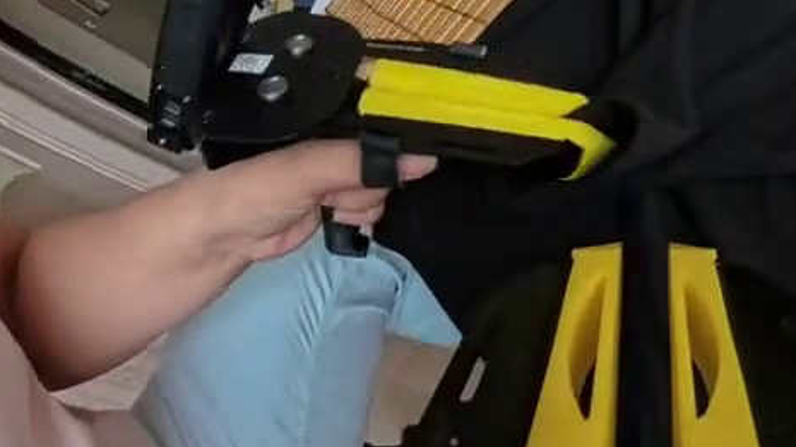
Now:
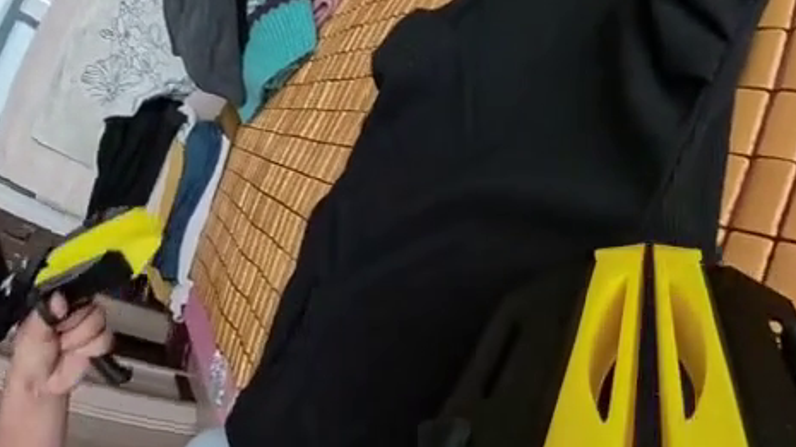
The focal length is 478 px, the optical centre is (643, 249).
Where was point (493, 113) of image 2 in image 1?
out of view
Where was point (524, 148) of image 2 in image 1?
out of view
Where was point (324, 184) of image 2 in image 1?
out of view
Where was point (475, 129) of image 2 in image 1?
out of view
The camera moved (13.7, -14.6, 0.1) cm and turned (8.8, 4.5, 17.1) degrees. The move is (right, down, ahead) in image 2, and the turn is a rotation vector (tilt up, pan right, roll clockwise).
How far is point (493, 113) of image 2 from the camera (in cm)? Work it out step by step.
In image 1: out of view, so can't triangulate
Depth ≈ 26.8 cm
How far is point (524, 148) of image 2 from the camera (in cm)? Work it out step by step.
In image 1: out of view, so can't triangulate
Depth ≈ 24.8 cm
